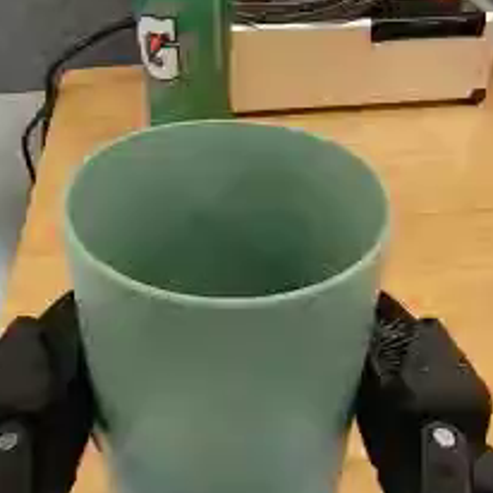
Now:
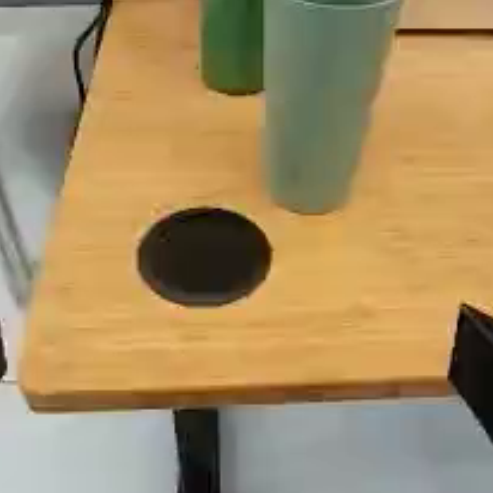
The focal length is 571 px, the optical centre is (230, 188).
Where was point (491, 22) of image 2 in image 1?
[451, 92]
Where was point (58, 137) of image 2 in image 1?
[11, 218]
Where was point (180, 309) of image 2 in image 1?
hidden
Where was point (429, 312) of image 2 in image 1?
hidden
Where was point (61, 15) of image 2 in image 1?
[6, 102]
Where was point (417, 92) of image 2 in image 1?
[382, 175]
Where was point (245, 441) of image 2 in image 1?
out of view
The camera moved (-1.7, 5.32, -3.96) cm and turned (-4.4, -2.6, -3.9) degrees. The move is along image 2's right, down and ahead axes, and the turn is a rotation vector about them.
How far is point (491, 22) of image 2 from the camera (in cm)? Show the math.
Match in image 1: (451, 92)
Lens distortion: small
With the camera's turn undone = (451, 92) rotated by (4.4, 2.6, 3.9) degrees = (493, 61)
Shift in y = 61 - 22 = 39 px
Pixels from centre = 61 - 188 = -127 px
Depth = (focal length * move down - pixels from centre * move ahead) / shift = (571 * 5.32 - (-127) * (-3.96)) / 39 = (3037.72 - 502.92) / 39 = 2534.8 / 39 = 65.0 cm
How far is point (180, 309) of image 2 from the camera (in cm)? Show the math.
Match in image 1: hidden, so can't triangulate
Depth ~ 37.1 cm
